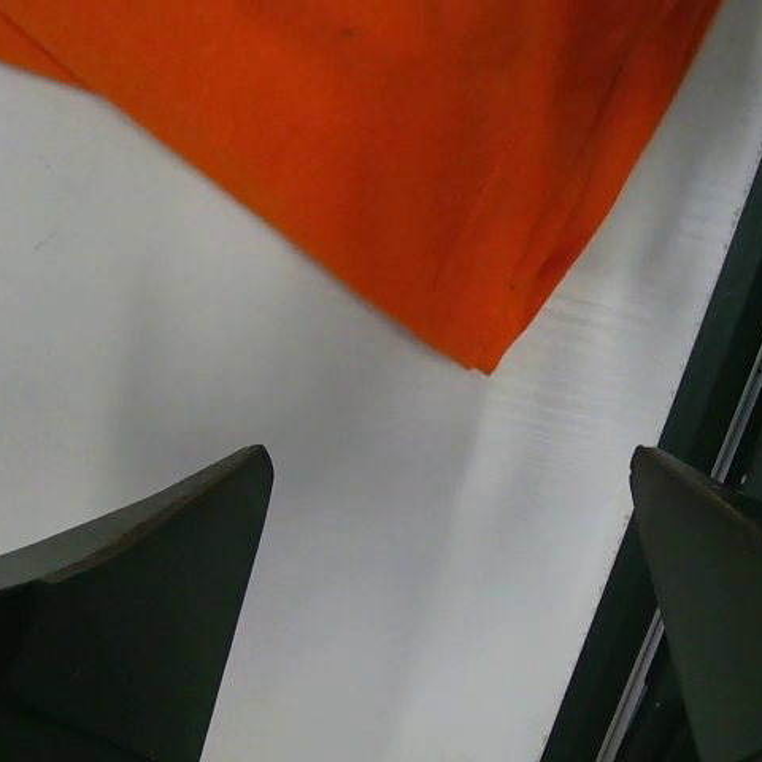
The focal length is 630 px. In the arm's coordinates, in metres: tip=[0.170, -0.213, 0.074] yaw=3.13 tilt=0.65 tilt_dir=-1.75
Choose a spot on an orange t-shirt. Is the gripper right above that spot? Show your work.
Orange t-shirt: pixel (388, 143)
Where the gripper would land: (425, 395)
Offset right in the picture: about -0.011 m
Offset up in the picture: about 0.078 m
Picture right, in the arm's axes = (cos(yaw), sin(yaw)) = (cos(3.13), sin(3.13)) = (-1.000, 0.012)
Picture up, in the arm's axes = (-sin(yaw), cos(yaw)) = (-0.012, -1.000)
Move = offset right * picture right + offset up * picture up = -0.011 * (-1.000, 0.012) + 0.078 * (-0.012, -1.000) = (0.010, -0.078) m
Target = tip + move = (0.170, -0.213) + (0.010, -0.078) = (0.180, -0.291) m
Length of the move = sqrt(0.010^2 + (-0.078)^2) = 0.079 m
Lined up (within 0.02 m)? 0.079 >= 0.02, so no
